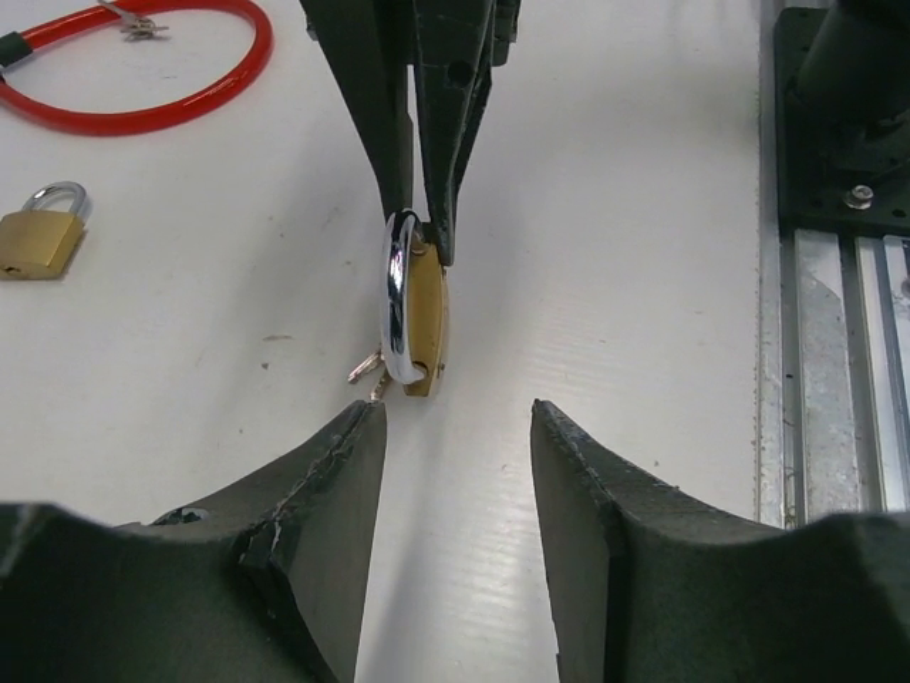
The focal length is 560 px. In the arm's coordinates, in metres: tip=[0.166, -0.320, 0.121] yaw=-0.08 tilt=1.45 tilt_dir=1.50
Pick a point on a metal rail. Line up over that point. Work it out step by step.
Metal rail: pixel (839, 283)
Spot straight below the gripper: (477, 519)
Offset right in the picture ≈ 0.185 m
Offset up in the picture ≈ 0.116 m
Picture right, in the arm's axes = (cos(yaw), sin(yaw)) = (cos(-0.08), sin(-0.08)) = (0.997, -0.080)
Picture up, in the arm's axes = (-sin(yaw), cos(yaw)) = (0.080, 0.997)
Move = offset right × picture right + offset up × picture up = 0.185 × (0.997, -0.080) + 0.116 × (0.080, 0.997) = (0.194, 0.101) m
Target = tip + move = (0.166, -0.320) + (0.194, 0.101) = (0.360, -0.219) m
Distance to move = √(0.194² + 0.101²) = 0.219 m
Lined up before the move (within 0.02 m)? 0.219 ≥ 0.02, so no
